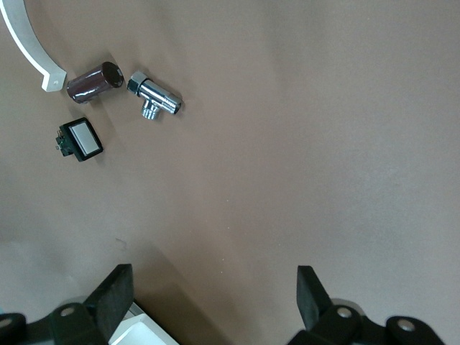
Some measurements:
From where this photo was taken, how far away is the chrome fitting? Reply in plain English.
The distance between the camera and the chrome fitting comes out to 29.8 cm.
What is the real-world size of the brown cylinder at its longest? Reply in plain English.
Measured along its longest side, the brown cylinder is about 6.7 cm.
I'd like the distance from the camera to the brown cylinder. Reply in plain English.
The brown cylinder has a depth from the camera of 30.1 cm.
